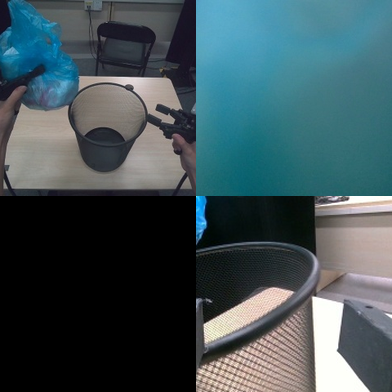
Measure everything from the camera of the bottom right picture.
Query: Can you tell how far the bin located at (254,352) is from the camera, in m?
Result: ~0.112 meters
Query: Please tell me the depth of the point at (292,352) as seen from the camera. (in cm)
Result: ~14.5 centimeters
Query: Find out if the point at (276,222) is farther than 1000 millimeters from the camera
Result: yes
